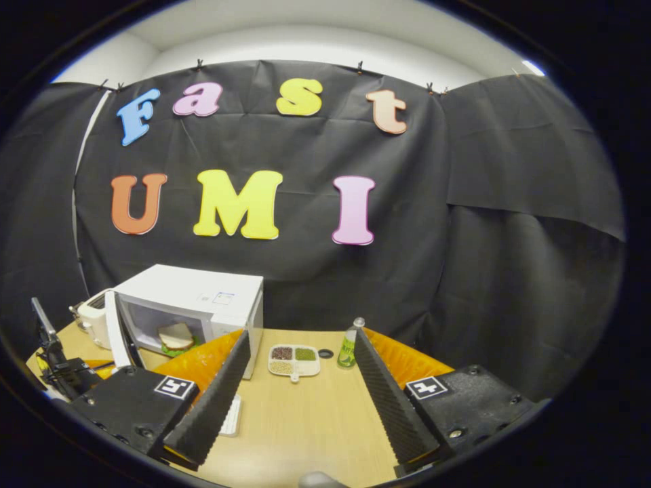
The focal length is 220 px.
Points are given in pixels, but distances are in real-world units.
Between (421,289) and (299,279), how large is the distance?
0.55m

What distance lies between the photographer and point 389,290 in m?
0.89

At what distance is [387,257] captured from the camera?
34.18 inches

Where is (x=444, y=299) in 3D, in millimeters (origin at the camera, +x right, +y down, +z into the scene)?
(546, 273, 851)

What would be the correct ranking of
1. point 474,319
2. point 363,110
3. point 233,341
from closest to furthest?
point 233,341, point 474,319, point 363,110

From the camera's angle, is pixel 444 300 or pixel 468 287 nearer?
pixel 468 287

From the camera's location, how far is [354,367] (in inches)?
22.44

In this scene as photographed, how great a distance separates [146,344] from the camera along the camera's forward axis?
0.42 m

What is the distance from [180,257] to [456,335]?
1.21m

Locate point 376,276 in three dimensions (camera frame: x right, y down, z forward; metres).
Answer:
(0.211, 0.148, 0.875)

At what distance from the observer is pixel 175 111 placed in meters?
0.59

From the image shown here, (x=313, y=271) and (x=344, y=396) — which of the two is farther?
(x=313, y=271)

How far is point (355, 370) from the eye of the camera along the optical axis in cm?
55.7

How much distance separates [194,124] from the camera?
655 millimetres

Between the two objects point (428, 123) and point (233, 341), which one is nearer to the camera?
point (233, 341)

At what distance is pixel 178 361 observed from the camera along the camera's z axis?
0.08 m

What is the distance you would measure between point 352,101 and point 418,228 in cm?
67.9

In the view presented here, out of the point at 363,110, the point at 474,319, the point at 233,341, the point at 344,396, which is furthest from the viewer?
the point at 363,110

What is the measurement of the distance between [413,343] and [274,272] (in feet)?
2.71

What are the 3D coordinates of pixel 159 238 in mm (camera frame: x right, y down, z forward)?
(-682, -30, 709)

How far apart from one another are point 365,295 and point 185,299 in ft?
2.24

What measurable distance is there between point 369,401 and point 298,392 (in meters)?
0.19

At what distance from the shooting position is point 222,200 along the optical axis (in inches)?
29.95
